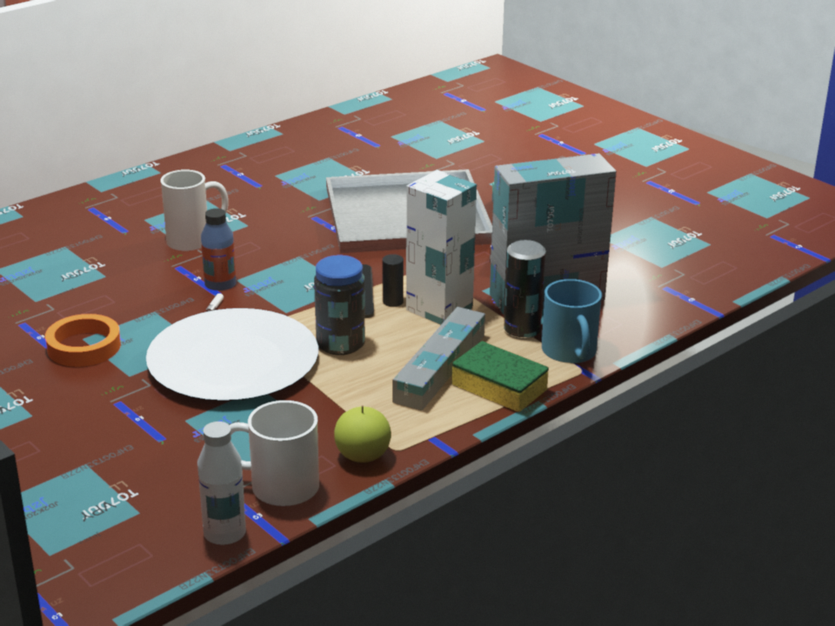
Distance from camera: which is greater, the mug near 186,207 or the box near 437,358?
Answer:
the mug
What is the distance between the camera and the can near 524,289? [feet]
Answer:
approximately 6.5 feet
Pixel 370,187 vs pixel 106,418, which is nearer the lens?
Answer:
pixel 106,418
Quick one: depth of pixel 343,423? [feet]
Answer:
approximately 5.8 feet
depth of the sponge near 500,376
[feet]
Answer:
approximately 6.2 feet
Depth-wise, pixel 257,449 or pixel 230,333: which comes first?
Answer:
pixel 257,449
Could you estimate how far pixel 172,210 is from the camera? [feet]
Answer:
approximately 7.3 feet
